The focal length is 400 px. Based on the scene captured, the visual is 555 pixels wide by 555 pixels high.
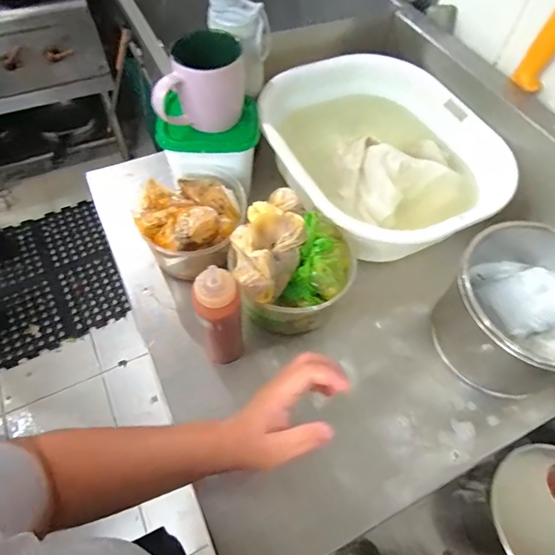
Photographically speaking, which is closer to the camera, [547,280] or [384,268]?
[547,280]

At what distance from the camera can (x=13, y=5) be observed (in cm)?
119.1

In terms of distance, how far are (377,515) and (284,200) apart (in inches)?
13.83

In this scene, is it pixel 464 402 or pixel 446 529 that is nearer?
pixel 464 402

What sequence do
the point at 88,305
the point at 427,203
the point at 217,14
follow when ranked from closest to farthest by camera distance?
the point at 217,14 → the point at 427,203 → the point at 88,305

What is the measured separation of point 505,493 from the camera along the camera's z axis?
25.43 inches

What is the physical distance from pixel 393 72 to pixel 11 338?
1.36 metres

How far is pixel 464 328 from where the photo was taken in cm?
50.3

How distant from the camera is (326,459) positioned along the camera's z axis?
43.6cm

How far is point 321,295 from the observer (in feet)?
1.52

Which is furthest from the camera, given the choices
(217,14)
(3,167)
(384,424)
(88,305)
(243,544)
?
(3,167)

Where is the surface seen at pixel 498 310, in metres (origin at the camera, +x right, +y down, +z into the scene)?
(0.255, 0.038, 0.465)

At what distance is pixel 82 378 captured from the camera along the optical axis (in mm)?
1280

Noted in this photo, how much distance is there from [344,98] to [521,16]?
0.26 meters

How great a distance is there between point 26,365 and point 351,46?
1.29 metres

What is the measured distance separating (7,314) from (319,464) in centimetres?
129.3

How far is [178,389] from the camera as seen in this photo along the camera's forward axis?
1.546 feet

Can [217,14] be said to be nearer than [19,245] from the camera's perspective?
Yes

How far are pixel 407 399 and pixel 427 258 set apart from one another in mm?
208

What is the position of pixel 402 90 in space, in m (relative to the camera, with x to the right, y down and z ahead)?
(0.216, -0.321, 0.692)

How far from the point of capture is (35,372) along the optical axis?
128.0cm

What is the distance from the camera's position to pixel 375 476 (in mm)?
430

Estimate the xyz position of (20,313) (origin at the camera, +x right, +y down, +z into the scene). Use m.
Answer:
(-0.866, 0.120, 1.355)
